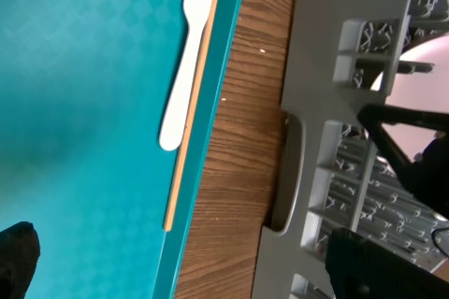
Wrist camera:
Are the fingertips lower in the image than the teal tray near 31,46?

yes

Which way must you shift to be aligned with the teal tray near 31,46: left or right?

left

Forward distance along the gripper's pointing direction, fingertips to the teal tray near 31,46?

approx. 12.3cm

